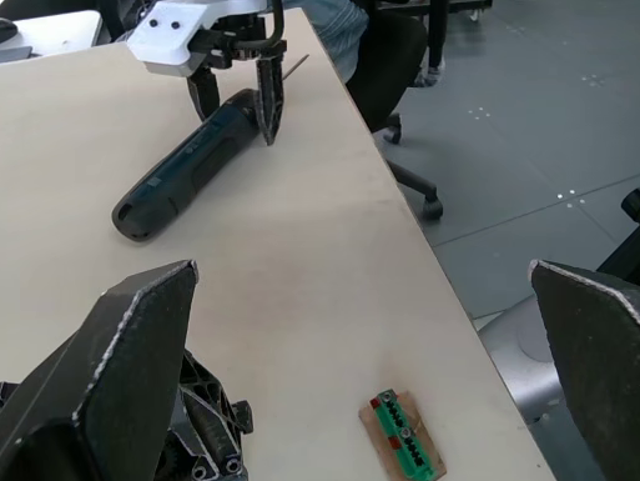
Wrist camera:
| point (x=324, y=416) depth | 0.275 metres. |
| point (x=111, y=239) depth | 0.384 metres. |
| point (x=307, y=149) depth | 0.434 metres. |
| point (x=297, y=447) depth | 0.265 metres. |
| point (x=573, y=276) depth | 0.084 metres. |
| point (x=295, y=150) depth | 0.434 metres. |
